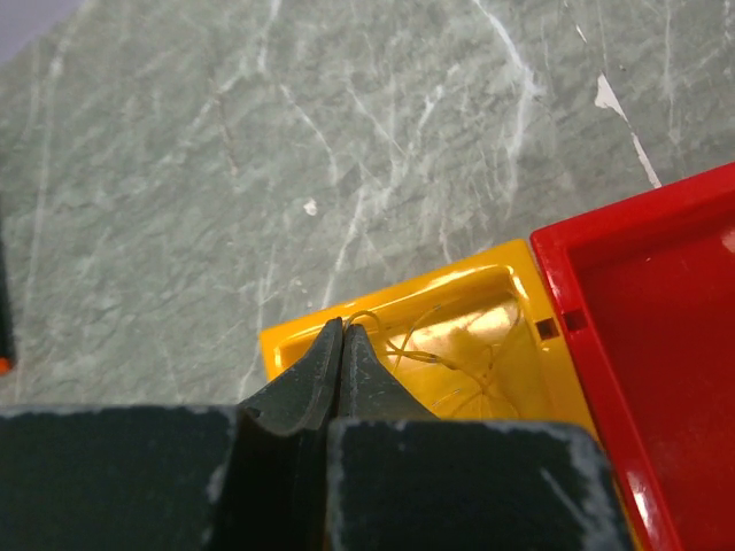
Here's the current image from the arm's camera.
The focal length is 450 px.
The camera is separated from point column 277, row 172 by 0.30 meters.
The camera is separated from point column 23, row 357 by 0.37 meters.
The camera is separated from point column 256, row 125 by 0.31 meters.
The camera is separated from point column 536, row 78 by 0.25 meters.
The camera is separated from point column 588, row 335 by 0.15 meters.
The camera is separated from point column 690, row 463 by 0.20 meters.
